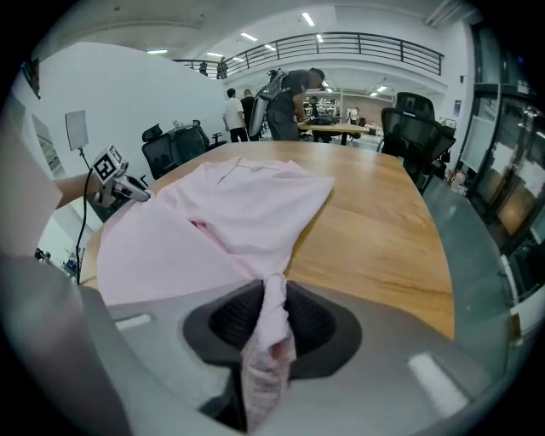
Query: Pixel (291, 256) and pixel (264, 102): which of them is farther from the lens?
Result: Pixel (264, 102)
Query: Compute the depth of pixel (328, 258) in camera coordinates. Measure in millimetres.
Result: 153 mm
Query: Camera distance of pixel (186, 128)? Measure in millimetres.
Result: 1688 mm
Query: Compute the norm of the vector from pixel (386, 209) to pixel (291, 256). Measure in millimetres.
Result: 205 mm
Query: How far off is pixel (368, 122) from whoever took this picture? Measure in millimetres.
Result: 4218 mm
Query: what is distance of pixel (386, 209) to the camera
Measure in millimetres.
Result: 199 mm
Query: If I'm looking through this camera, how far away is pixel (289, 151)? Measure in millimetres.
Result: 476 mm
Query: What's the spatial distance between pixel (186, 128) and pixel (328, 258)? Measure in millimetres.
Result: 2716 mm
